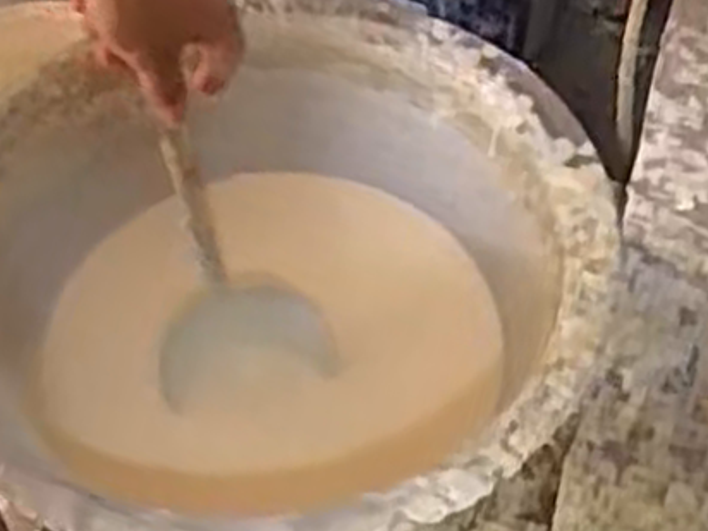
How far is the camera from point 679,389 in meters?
0.834

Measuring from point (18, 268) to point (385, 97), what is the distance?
0.274m

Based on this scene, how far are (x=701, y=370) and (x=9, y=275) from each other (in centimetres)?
43.9

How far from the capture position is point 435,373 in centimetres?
83.8

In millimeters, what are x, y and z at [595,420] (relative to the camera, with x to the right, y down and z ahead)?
(167, 108, 917)

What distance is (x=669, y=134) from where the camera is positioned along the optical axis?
27.08 inches

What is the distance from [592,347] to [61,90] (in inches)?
15.63

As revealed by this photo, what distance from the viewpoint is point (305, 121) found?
95.2 centimetres

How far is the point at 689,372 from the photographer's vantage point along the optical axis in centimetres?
81.8

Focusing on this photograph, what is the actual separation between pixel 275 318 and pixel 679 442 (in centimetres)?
27.8

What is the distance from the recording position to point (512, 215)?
0.870m

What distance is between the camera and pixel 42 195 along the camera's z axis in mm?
876

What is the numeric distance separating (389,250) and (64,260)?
0.719ft

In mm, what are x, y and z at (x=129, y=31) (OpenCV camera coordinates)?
(-90, -93, 536)

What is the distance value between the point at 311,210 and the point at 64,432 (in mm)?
233

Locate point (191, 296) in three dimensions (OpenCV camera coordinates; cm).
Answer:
(-10.8, 2.1, 87.3)

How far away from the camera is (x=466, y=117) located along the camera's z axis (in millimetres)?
887

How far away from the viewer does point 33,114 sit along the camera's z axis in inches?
34.69
